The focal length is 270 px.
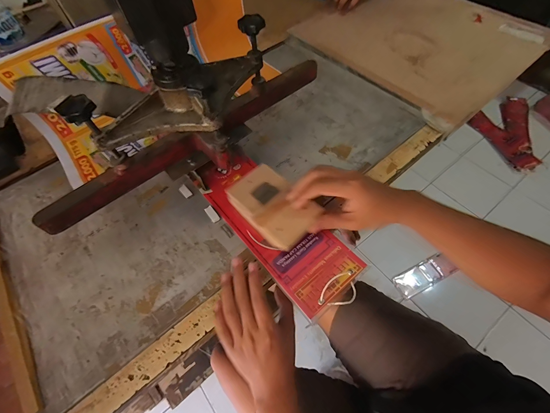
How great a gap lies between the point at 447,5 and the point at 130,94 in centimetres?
83.6

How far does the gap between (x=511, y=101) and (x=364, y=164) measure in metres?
2.09

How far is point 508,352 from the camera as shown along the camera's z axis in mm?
1076

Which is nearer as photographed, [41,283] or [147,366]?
[147,366]

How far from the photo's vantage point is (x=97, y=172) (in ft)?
1.60

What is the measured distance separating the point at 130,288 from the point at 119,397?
12.6cm

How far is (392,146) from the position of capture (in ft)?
1.57

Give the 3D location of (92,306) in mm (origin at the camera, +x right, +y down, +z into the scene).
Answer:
(-249, 135, 362)

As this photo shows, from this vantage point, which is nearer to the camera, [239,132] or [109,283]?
[109,283]

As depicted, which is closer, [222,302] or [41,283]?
[222,302]

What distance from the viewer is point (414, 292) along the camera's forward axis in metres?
1.24

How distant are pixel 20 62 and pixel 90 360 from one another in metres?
0.48

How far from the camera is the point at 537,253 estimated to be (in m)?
0.37

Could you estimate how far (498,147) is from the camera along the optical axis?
5.396 feet

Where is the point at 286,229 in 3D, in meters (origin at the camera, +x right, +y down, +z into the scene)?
(0.015, 0.032, 0.363)

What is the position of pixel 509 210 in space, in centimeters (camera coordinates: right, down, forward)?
(134.9, 2.4, 153.5)

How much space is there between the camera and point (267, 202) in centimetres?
38.3

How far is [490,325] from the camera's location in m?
1.11

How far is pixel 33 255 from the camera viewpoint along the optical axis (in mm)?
406

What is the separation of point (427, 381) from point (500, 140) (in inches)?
71.75

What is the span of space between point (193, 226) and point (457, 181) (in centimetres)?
166.2

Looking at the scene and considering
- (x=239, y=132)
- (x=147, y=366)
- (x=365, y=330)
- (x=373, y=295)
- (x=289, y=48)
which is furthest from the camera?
(x=289, y=48)

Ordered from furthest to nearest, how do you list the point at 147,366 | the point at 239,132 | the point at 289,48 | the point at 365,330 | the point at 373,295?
1. the point at 289,48
2. the point at 373,295
3. the point at 365,330
4. the point at 239,132
5. the point at 147,366
